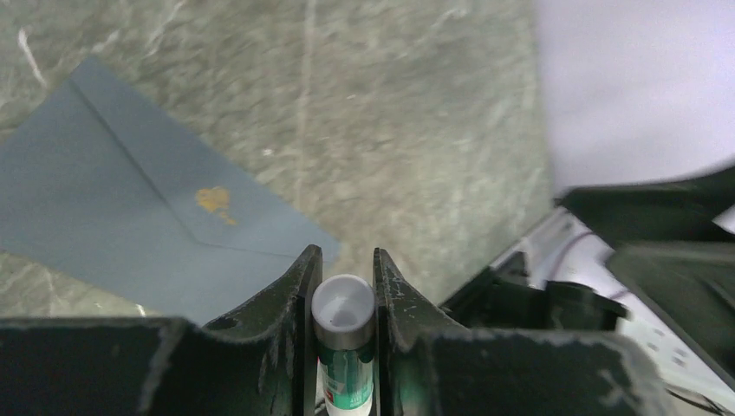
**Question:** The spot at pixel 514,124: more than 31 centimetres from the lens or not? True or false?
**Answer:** true

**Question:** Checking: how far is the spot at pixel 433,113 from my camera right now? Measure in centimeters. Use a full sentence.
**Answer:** The spot at pixel 433,113 lies at roughly 41.4 centimetres from the camera.

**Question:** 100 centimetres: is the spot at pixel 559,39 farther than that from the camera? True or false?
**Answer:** false

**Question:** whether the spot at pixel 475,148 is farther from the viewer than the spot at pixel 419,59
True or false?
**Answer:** true

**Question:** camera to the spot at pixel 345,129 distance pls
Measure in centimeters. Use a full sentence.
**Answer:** Relative to the camera, the spot at pixel 345,129 sits at a depth of 33.5 centimetres.

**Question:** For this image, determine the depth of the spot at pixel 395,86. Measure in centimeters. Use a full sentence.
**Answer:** The distance between the camera and the spot at pixel 395,86 comes out to 37.2 centimetres.

